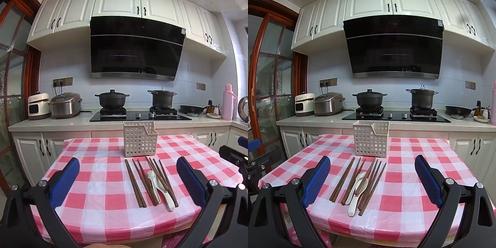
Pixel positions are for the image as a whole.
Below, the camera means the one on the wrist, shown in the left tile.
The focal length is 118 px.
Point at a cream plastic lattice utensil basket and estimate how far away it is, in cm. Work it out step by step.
Pixel: (140, 140)
Edges: (123, 139), (157, 138)
Size in the image = √((157 − 123)² + (139 − 138)²) = 34 px
True size ≈ 14.5 cm
Depth = focal length × true size / size in the image = 118 × 14.5 / 34 = 50.3 cm
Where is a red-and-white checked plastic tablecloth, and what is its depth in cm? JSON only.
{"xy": [94, 183], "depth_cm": 33.5}
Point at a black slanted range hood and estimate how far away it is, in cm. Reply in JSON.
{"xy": [136, 48], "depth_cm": 92.7}
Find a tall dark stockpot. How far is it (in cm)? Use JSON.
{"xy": [162, 99], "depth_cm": 97.1}
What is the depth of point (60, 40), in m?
0.850
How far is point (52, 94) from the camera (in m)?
1.144
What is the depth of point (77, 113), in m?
1.006
